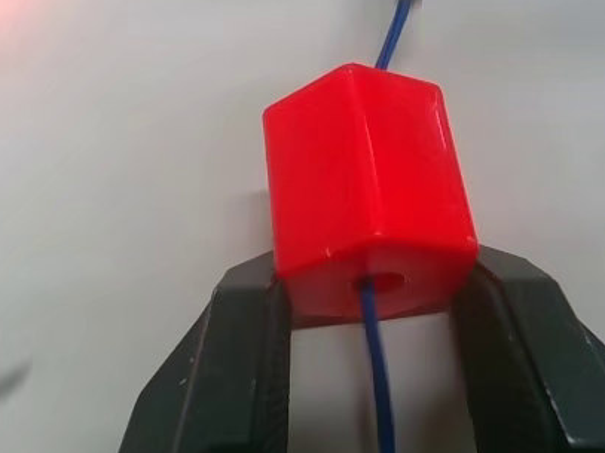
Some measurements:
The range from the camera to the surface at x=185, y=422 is 62 mm.
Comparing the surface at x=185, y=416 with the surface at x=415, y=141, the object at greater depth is the surface at x=415, y=141.
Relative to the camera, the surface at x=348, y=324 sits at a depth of 99 mm.
